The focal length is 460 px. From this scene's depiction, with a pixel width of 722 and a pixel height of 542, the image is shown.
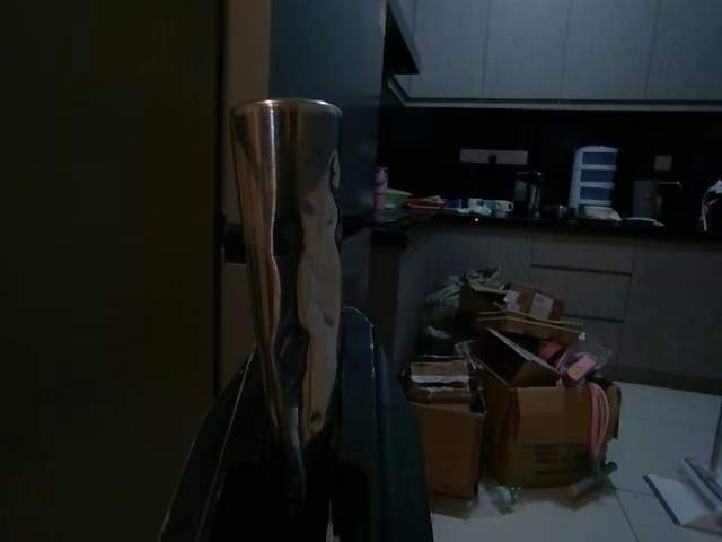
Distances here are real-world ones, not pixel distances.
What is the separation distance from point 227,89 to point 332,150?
1.638 feet

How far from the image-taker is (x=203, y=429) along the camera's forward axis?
2.83 inches

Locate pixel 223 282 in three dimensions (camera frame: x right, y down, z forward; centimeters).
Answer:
(-16.7, 2.2, 55.7)

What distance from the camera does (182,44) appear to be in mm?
512

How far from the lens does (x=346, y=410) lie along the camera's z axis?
7.0 centimetres

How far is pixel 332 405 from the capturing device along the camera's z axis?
0.069m

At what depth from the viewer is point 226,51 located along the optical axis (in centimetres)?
50.3

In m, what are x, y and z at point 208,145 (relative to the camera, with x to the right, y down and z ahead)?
(-0.178, -0.139, 0.530)

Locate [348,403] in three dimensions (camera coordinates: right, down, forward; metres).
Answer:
(-0.002, 0.022, 0.071)

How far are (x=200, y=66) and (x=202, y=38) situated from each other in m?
0.029

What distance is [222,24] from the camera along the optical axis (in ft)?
1.634

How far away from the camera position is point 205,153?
53.2cm

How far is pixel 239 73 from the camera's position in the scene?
50.6cm

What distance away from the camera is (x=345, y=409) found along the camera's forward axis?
70 mm

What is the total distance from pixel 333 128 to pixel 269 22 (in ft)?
1.614
